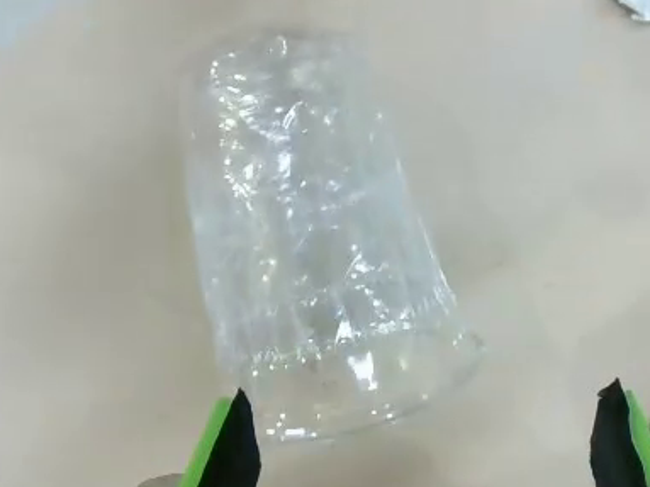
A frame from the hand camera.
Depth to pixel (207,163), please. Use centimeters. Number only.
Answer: 22.3
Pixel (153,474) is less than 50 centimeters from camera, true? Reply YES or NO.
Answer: YES.
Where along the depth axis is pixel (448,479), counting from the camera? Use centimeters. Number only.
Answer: 26.7
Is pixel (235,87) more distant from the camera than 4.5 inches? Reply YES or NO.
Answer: YES.
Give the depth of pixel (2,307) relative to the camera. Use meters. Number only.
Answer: 0.237
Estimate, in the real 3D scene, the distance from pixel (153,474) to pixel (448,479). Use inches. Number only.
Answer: 5.3
